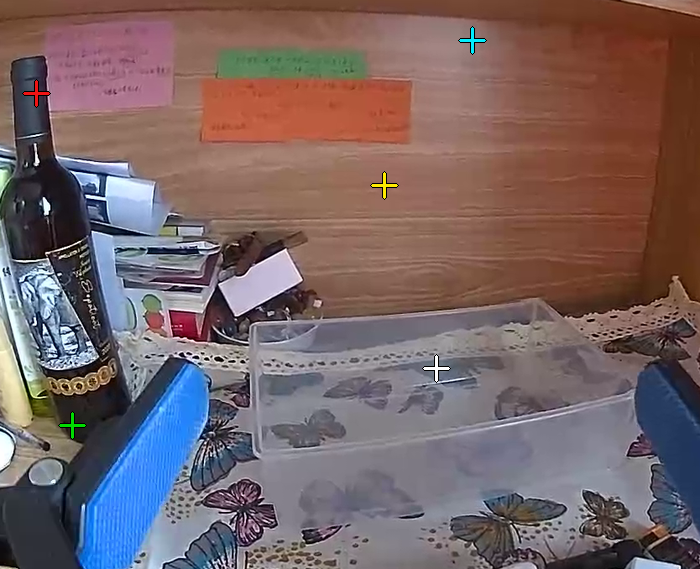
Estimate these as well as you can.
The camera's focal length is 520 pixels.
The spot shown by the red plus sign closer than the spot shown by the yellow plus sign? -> yep
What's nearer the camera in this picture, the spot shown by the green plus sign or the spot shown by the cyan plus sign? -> spot shown by the green plus sign
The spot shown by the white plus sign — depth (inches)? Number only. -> 18.8
